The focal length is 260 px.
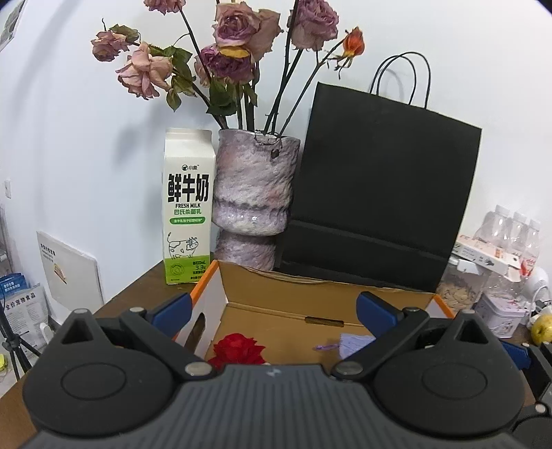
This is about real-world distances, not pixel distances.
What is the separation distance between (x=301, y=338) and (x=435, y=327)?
257 millimetres

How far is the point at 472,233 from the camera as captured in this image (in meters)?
0.409

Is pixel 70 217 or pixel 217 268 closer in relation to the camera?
pixel 217 268

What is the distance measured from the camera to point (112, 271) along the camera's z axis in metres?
0.642

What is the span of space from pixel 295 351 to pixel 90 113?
0.725m

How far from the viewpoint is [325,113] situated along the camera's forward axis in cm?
31.6

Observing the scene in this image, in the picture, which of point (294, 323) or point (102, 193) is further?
point (102, 193)

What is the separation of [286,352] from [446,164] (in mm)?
324

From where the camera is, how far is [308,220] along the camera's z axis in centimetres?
36.1

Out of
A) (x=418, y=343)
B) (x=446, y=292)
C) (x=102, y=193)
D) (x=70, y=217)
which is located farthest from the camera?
(x=70, y=217)

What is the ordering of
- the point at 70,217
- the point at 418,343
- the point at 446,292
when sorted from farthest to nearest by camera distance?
the point at 70,217 → the point at 446,292 → the point at 418,343

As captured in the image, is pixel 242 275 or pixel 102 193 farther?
pixel 102 193

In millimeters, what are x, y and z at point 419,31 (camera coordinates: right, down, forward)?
(270, -369, 312)

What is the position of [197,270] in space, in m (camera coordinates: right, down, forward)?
(-0.120, 0.063, 0.386)

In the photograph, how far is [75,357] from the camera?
0.163 ft

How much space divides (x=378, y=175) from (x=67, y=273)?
98.8cm

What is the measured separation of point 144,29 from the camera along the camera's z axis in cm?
41.0

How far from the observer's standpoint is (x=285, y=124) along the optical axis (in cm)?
42.3

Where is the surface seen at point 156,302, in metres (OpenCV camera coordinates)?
(-0.168, 0.102, 0.330)

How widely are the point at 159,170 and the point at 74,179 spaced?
13.59 inches

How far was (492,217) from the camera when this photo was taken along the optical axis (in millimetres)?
371

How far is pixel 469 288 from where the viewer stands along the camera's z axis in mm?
342

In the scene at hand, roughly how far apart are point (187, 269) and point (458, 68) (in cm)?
60.6
